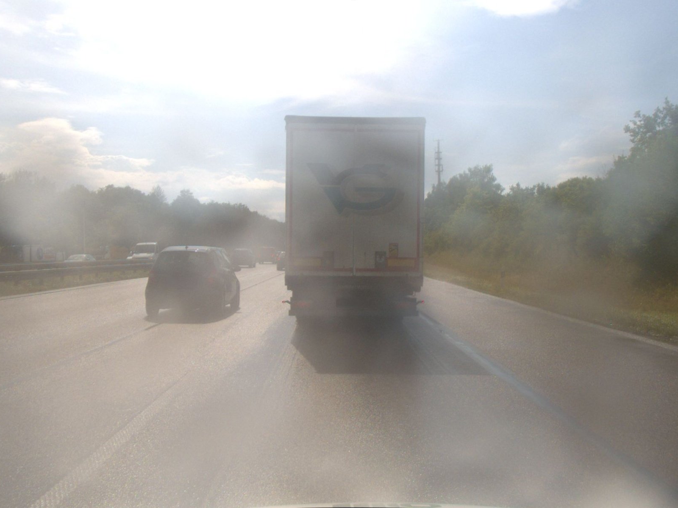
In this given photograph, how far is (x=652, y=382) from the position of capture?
8.06 m

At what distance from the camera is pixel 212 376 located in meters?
8.26

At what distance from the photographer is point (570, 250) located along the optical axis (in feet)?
131

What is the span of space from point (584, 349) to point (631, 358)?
3.21 feet

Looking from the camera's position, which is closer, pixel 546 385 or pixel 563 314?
pixel 546 385

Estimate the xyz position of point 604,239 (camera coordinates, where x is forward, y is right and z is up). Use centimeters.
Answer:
(3499, 1368, 69)

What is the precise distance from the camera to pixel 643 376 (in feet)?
28.0

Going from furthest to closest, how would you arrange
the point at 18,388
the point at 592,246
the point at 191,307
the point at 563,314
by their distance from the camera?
the point at 592,246 → the point at 563,314 → the point at 191,307 → the point at 18,388

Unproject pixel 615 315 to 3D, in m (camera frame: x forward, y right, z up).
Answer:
(15.76, 6.41, -1.37)

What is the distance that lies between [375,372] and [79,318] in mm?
8944

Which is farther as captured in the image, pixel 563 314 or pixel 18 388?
pixel 563 314

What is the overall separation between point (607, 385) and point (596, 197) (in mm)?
33632

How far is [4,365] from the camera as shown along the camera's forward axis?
28.6 feet

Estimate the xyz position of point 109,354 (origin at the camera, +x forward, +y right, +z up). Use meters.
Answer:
(9.86, -3.29, -1.38)

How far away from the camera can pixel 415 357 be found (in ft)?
32.8

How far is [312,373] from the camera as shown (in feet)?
28.2

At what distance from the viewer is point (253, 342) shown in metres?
11.8

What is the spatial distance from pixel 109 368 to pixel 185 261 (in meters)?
6.37

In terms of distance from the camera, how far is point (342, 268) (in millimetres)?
12315

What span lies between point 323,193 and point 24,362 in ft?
18.4

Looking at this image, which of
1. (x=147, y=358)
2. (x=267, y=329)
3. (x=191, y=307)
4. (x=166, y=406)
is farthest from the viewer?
(x=191, y=307)

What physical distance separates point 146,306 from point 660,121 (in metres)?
28.6

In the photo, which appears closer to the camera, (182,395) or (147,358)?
(182,395)
